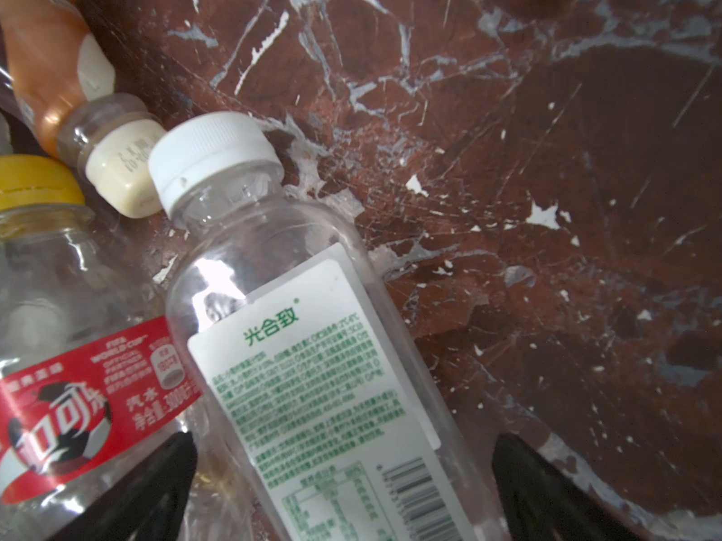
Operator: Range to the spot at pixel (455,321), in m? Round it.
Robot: Approximately 0.13 meters.
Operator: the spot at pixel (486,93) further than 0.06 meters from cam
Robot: yep
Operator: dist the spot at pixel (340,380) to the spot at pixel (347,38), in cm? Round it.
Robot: Just about 12 centimeters.
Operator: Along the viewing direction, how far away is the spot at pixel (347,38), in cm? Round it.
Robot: The depth is 12 centimeters.
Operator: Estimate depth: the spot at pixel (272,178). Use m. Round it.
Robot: Roughly 0.09 meters from the viewpoint.
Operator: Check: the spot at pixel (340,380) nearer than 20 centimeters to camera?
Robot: yep
